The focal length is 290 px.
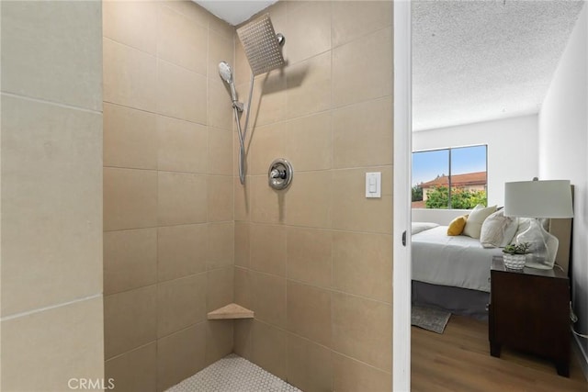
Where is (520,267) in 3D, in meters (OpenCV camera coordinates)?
(1.58, 0.50, 2.00)

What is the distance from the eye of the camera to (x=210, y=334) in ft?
5.82

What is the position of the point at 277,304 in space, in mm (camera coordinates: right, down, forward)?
(-99, 630, 1674)

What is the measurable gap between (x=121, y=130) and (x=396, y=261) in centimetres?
140

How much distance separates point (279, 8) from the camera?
64.6 inches

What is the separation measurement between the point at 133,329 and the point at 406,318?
1.29 metres

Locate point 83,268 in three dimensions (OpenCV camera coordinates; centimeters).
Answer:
(-32, 11, 44)

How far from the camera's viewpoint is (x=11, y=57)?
0.37 m

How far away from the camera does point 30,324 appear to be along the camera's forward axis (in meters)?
0.38

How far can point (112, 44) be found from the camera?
1.34 m

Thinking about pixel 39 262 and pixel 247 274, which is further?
pixel 247 274

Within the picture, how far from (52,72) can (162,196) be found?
118 cm

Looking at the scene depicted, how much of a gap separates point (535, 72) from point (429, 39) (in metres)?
1.62

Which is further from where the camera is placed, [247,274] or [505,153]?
[505,153]

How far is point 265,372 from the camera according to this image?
5.62ft

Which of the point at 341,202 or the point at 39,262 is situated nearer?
the point at 39,262

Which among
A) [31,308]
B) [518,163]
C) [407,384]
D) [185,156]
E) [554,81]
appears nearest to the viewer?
[31,308]

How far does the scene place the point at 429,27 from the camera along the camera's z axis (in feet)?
7.55

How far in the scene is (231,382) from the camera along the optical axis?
163 cm

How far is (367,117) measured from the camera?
1.31 metres

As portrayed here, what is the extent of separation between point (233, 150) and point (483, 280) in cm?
246

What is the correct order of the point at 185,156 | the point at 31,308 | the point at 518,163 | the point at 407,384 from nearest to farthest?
1. the point at 31,308
2. the point at 407,384
3. the point at 185,156
4. the point at 518,163

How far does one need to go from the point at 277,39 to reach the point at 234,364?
1.90 metres
